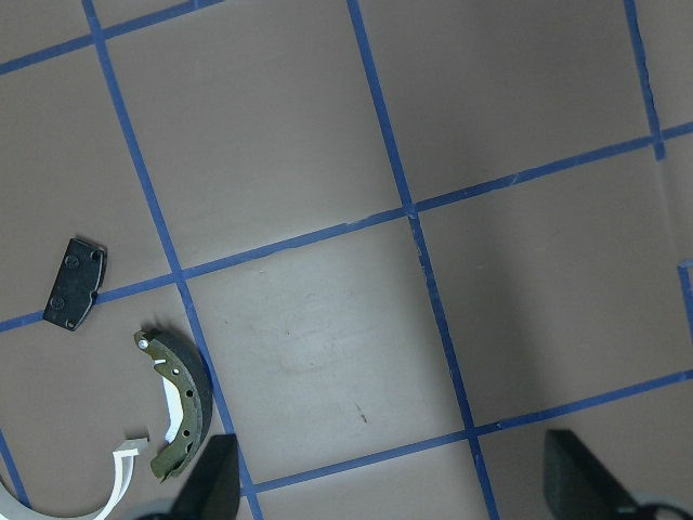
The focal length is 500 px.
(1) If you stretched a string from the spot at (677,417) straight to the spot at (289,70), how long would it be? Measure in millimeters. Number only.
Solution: 520
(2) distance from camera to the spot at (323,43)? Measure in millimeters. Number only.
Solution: 471
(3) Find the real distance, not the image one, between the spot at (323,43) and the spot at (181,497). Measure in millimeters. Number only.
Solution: 442
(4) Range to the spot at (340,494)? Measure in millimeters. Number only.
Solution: 531
